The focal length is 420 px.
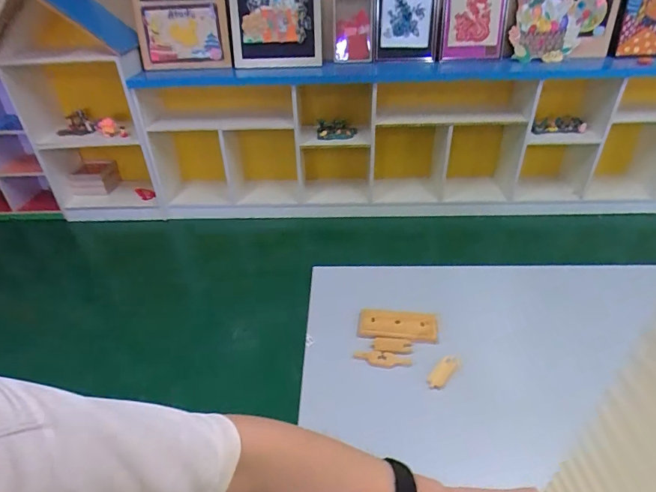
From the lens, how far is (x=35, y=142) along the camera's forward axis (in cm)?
239.6

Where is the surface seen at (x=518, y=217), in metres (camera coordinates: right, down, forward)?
(1.076, -0.159, 2.362)

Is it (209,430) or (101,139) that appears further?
(101,139)

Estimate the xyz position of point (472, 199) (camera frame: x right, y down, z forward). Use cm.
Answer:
(82.8, -26.8, 239.2)

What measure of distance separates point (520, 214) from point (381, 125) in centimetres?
92.8

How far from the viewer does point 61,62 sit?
2031 mm

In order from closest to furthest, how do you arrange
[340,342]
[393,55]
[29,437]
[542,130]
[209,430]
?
1. [29,437]
2. [209,430]
3. [340,342]
4. [393,55]
5. [542,130]

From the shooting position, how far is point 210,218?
8.318ft

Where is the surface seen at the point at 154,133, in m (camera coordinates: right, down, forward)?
(-1.002, -0.648, 2.414)

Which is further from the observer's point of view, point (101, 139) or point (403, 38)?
point (101, 139)

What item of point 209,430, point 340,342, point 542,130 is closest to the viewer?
point 209,430

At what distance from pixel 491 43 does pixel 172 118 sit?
66.71 inches

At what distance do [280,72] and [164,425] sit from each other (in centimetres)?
220.8

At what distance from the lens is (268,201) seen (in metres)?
2.451

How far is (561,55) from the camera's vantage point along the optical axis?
6.743 ft

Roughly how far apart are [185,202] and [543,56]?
2113 millimetres

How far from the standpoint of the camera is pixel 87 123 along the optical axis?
234.8cm

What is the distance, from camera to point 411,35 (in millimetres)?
2038

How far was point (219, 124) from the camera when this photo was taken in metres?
2.267

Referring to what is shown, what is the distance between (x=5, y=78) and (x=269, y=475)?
8.618 feet

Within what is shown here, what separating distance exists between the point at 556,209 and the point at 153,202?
235.0cm

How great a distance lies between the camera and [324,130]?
2217mm

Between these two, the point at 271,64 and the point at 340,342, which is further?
the point at 271,64
